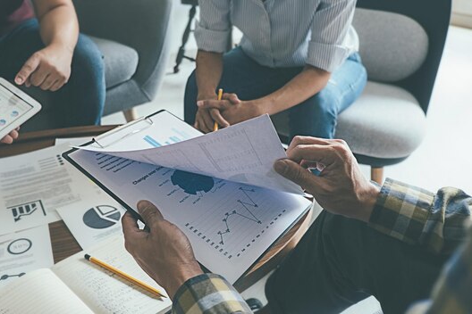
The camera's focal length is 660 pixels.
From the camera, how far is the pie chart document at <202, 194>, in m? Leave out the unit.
0.97
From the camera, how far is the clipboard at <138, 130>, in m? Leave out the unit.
1.07
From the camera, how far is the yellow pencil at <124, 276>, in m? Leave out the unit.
0.96
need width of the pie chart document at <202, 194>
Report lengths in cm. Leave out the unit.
19
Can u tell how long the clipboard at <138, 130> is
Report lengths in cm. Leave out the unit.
34
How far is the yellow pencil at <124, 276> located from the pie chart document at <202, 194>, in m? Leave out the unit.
0.16
